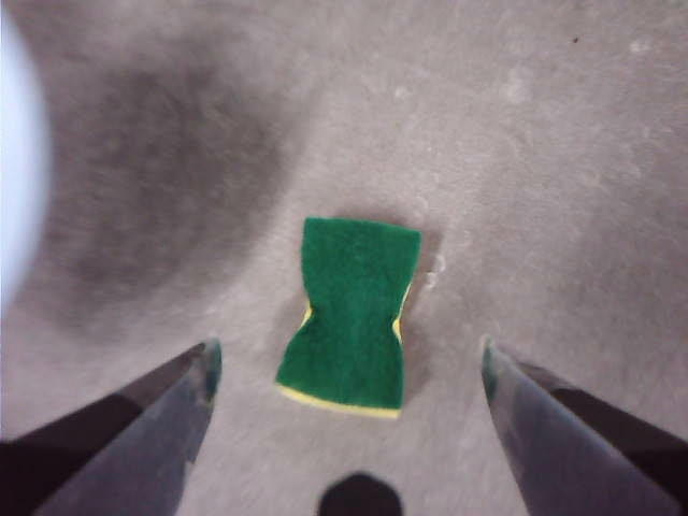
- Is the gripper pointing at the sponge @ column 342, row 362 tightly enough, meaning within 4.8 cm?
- nope
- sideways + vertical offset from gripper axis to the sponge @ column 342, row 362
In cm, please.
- It's 0.5 cm left and 7.0 cm down in the gripper's frame.
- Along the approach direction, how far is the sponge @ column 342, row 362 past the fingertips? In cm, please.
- 9.9 cm from the fingertips.
